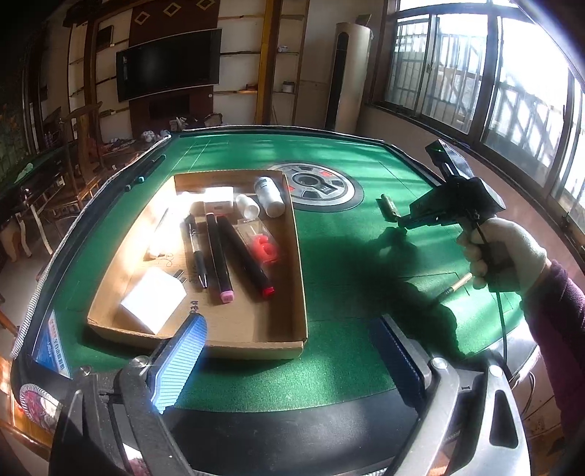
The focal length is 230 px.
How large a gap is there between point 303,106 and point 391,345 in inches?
99.08

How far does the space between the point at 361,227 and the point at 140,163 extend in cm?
55.2

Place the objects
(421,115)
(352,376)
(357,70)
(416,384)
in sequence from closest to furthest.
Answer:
(416,384)
(352,376)
(421,115)
(357,70)

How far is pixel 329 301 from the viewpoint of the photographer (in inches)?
9.33

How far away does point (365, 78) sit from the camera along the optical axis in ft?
5.35

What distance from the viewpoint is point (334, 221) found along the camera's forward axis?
1.141 ft

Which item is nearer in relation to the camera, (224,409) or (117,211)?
(224,409)

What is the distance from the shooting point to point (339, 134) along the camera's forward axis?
30.62 inches

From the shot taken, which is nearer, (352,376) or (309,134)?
(352,376)

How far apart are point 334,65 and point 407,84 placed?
0.74 metres

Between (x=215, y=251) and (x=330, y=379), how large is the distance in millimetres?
182

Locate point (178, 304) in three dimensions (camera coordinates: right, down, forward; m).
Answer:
(-0.113, 0.052, 0.205)

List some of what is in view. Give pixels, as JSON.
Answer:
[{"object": "cardboard tray", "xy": [293, 256]}]

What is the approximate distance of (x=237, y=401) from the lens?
15.1cm

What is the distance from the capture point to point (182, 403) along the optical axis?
140mm

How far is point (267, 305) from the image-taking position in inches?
8.67

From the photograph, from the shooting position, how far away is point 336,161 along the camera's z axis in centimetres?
56.2

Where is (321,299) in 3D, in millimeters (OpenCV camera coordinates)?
(35, 50, 238)
